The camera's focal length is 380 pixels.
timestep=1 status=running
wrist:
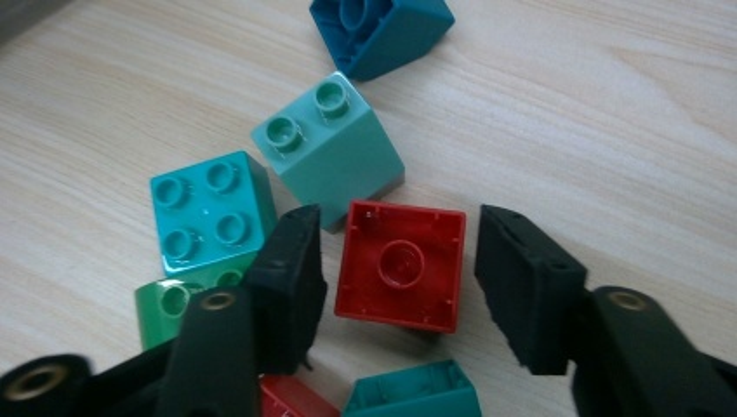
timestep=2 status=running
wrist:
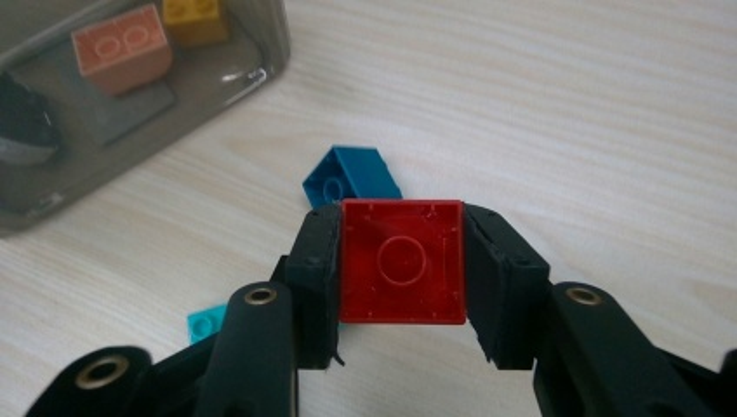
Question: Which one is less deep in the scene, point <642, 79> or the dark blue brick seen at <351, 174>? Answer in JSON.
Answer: {"result": "dark blue brick seen at <351, 174>"}

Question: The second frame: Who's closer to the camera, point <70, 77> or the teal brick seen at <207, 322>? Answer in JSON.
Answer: {"result": "teal brick seen at <207, 322>"}

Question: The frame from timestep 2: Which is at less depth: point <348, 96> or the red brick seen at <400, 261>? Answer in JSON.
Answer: {"result": "red brick seen at <400, 261>"}

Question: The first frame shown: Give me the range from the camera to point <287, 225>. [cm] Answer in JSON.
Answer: {"result_cm": 8.6}

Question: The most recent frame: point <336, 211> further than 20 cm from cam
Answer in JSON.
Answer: {"result": false}

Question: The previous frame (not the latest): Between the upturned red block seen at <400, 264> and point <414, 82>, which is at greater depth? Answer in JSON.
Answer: {"result": "point <414, 82>"}

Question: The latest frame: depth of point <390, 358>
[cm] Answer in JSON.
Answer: {"result_cm": 17.0}

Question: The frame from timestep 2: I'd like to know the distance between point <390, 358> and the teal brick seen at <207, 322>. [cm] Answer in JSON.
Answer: {"result_cm": 8.1}

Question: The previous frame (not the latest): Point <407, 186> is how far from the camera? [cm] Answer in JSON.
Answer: {"result_cm": 12.8}

